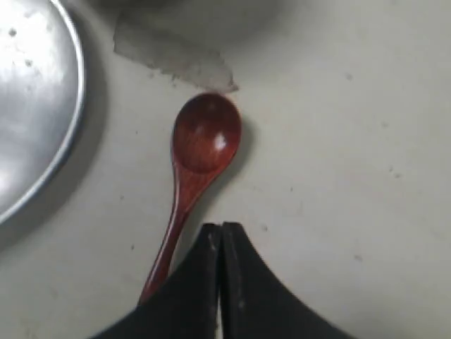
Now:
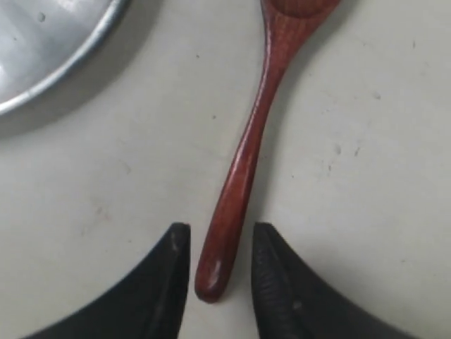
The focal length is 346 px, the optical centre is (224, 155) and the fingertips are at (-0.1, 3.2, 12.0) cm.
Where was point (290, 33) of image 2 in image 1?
[194, 183]
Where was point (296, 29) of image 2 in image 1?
[198, 180]
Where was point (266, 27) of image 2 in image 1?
[175, 179]
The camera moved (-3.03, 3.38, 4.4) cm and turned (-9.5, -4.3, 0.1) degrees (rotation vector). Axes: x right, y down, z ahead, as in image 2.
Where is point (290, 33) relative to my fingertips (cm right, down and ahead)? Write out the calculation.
Same point in image 1: (194, 183)
Lens distortion: small
With the camera's turn undone = (194, 183) rotated by (9.5, 4.3, -0.1) degrees = (220, 126)
Disparity in y = 126 - 33 = 93 px
Pixels from centre = 126 - 155 = -29 px
Depth = (focal length * move down - pixels from centre * move ahead) / disparity = (346 * 3.38 - (-29) * 4.4) / 93 = (1169.48 - (-127.6)) / 93 = 1297.08 / 93 = 13.9 cm
Right of the camera = (x - centre x) * depth / focal length = (290 - 224) * 13.9 / 346 = 2.7 cm
Down from the camera = (y - centre y) * depth / focal length = (33 - 155) * 13.9 / 346 = -4.9 cm
From the fingertips = (right, down, depth) - fingertips = (2.7, -4.9, 13.9) - (-0.1, 3.2, 12.0) = (2.8, -8.1, 1.9) cm
Between the fingers? no
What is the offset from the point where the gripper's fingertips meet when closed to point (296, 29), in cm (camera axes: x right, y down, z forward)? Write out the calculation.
Same point in image 1: (198, 180)
Lens distortion: small
With the camera's turn undone = (198, 180) rotated by (9.5, 4.3, -0.1) degrees = (224, 122)
Disparity in y = 122 - 29 = 93 px
Pixels from centre = 122 - 155 = -33 px
Depth = (focal length * move down - pixels from centre * move ahead) / disparity = (346 * 3.38 - (-33) * 4.4) / 93 = (1169.48 - (-145.2)) / 93 = 1314.68 / 93 = 14.1 cm
Right of the camera = (x - centre x) * depth / focal length = (296 - 224) * 14.1 / 346 = 2.9 cm
Down from the camera = (y - centre y) * depth / focal length = (29 - 155) * 14.1 / 346 = -5.1 cm
From the fingertips = (right, down, depth) - fingertips = (2.9, -5.1, 14.1) - (-0.1, 3.2, 12.0) = (3.0, -8.3, 2.1) cm
Between the fingers? no
